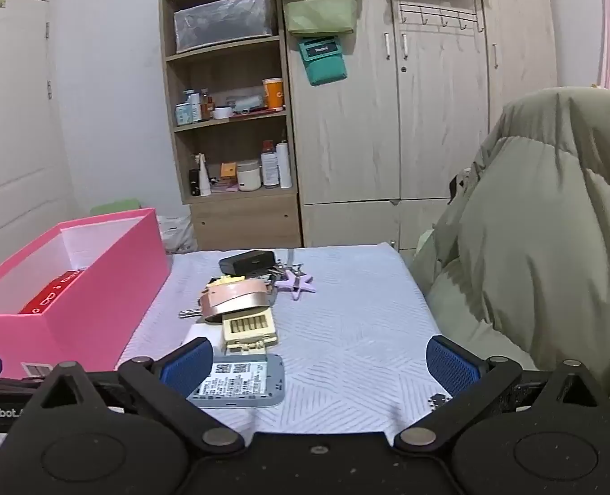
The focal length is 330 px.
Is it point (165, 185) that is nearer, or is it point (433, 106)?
point (433, 106)

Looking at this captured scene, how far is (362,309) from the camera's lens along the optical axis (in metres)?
0.362

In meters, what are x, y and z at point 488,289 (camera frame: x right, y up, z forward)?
(0.172, -0.038, 0.278)

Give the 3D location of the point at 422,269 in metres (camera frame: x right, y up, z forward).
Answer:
(0.227, -0.041, 0.617)

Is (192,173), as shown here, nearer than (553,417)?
No

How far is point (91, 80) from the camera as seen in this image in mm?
1321

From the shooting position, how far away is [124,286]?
0.334 m

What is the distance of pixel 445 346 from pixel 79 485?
11.6 centimetres

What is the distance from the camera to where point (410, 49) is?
0.995 metres

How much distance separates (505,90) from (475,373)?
1344 millimetres

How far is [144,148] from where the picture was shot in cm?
148.9

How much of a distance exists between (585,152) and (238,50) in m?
1.269

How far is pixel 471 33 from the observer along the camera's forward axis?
0.942 metres

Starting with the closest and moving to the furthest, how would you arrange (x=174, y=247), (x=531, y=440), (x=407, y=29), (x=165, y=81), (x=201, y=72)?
(x=531, y=440)
(x=407, y=29)
(x=165, y=81)
(x=201, y=72)
(x=174, y=247)

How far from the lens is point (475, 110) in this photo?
3.478ft

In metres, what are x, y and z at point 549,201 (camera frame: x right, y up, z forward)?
(0.204, 0.042, 0.225)

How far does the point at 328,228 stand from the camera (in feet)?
4.241

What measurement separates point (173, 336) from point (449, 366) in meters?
0.310

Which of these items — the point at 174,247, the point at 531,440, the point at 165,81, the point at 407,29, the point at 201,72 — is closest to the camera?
the point at 531,440

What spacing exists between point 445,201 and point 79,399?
4.296ft

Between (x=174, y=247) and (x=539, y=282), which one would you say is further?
(x=174, y=247)

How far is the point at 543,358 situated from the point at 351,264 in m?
0.288

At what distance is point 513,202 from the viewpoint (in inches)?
10.56
